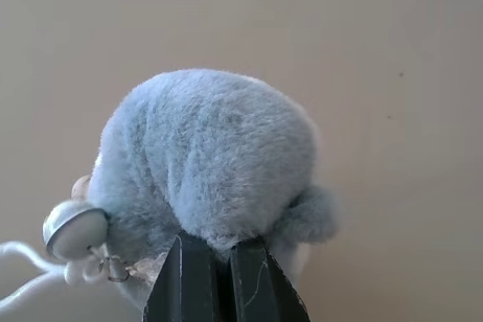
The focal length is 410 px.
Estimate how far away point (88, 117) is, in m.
0.194
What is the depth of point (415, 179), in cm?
18.6
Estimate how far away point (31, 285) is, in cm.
15.3
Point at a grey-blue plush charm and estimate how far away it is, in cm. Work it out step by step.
Location: (209, 152)
Edge pixels: (210, 244), (218, 71)
Apparent size = √((218 − 210)² + (244 − 71)²) = 173 px
Actual size ≈ 4.5 cm
Distance from the camera = focal length × actual size ÷ apparent size = 410 × 4.5 ÷ 173 = 10.7 cm
